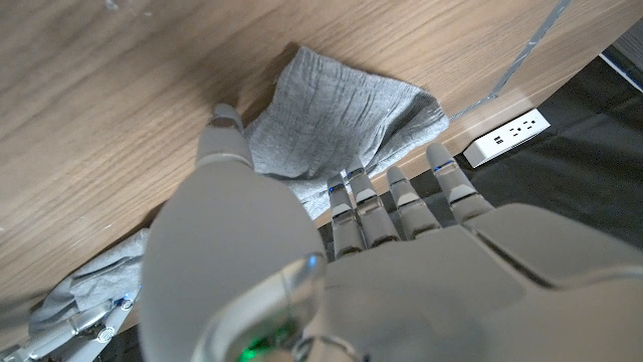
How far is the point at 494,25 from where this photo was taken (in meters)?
0.180

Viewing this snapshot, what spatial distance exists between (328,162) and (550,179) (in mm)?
615

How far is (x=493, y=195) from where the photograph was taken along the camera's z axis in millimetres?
526

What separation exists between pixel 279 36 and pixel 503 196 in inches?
24.02

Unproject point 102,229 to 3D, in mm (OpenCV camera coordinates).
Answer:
(-186, 30, 189)

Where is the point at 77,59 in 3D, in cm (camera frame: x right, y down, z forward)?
(-9.5, -4.7, 8.6)

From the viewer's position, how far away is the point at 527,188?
1.681ft

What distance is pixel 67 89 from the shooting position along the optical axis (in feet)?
0.307

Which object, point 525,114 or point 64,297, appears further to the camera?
point 525,114

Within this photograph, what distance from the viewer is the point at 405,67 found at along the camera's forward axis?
6.97 inches

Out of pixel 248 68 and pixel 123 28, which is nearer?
pixel 123 28

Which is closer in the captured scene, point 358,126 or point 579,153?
point 358,126

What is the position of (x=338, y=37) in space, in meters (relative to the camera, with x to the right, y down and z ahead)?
(0.009, -0.081, 0.127)

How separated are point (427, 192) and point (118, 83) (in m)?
0.589

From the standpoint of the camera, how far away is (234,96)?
0.132 m

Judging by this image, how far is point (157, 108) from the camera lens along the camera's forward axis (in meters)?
0.117

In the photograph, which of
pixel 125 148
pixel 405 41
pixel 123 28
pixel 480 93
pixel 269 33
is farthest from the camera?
pixel 480 93

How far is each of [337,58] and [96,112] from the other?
0.416ft

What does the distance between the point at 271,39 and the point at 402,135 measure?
0.454 feet

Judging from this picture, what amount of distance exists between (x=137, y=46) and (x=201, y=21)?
0.028 m

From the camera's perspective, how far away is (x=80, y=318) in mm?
250

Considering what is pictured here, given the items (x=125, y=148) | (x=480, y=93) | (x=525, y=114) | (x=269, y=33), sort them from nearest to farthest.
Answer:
(x=269, y=33)
(x=125, y=148)
(x=480, y=93)
(x=525, y=114)

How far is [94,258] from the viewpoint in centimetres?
22.0
